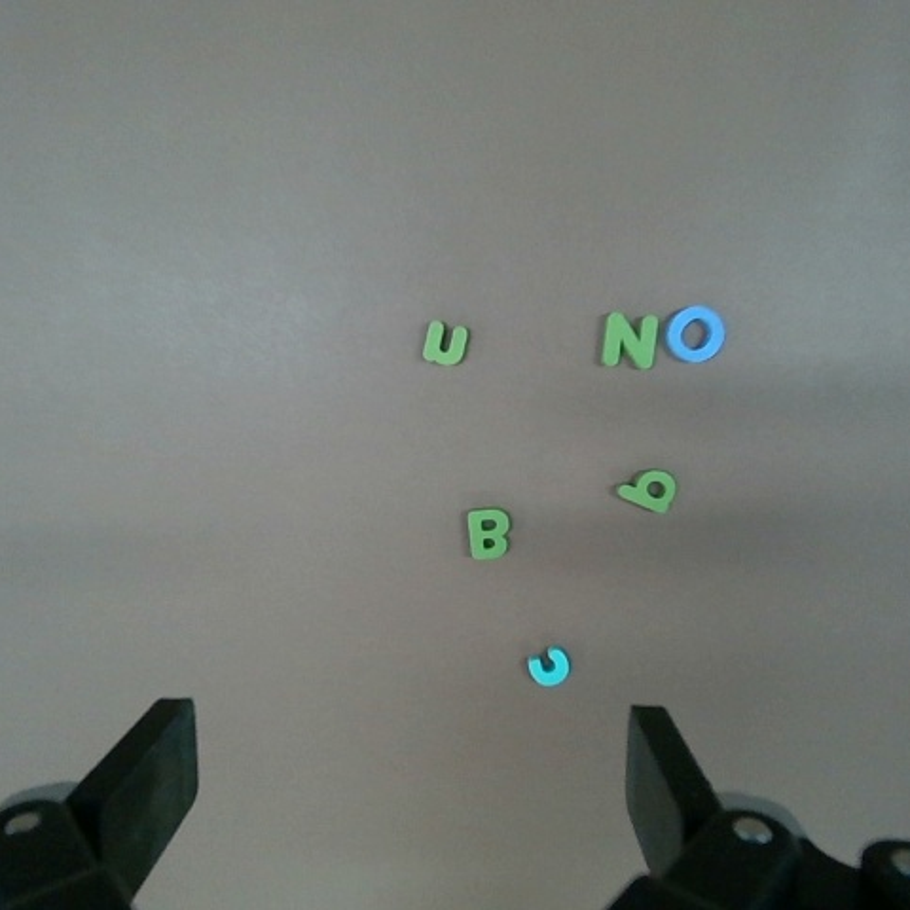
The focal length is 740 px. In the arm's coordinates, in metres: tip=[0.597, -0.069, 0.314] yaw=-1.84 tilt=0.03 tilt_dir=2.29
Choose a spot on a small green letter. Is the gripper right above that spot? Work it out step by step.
Small green letter: pixel (488, 526)
Where the gripper would land: (451, 506)
Error right in the image: about 0.023 m
Error up in the image: about -0.012 m
Image right, in the arm's axes = (cos(yaw), sin(yaw)) = (cos(-1.84), sin(-1.84)) = (-0.266, -0.964)
Image up, in the arm's axes = (-sin(yaw), cos(yaw)) = (0.964, -0.266)
Move = error right * image right + error up * image up = 0.023 * (-0.266, -0.964) + (-0.012) * (0.964, -0.266) = (-0.018, -0.019) m
New position = tip + move = (0.597, -0.069) + (-0.018, -0.019) = (0.579, -0.088) m
Length of the move = sqrt((-0.018)^2 + (-0.019)^2) = 0.026 m
Lined up (within 0.02 m)? 0.026 >= 0.02, so no
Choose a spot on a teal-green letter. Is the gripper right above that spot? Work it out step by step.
Teal-green letter: pixel (438, 351)
Where the gripper would land: (451, 506)
Error right in the image: about -0.006 m
Error up in the image: about 0.097 m
Image right, in the arm's axes = (cos(yaw), sin(yaw)) = (cos(-1.84), sin(-1.84)) = (-0.266, -0.964)
Image up, in the arm's axes = (-sin(yaw), cos(yaw)) = (0.964, -0.266)
Move = error right * image right + error up * image up = -0.006 * (-0.266, -0.964) + 0.097 * (0.964, -0.266) = (0.095, -0.020) m
New position = tip + move = (0.597, -0.069) + (0.095, -0.020) = (0.692, -0.089) m
Length of the move = sqrt(0.095^2 + (-0.020)^2) = 0.097 m
Lined up (within 0.02 m)? 0.097 >= 0.02, so no
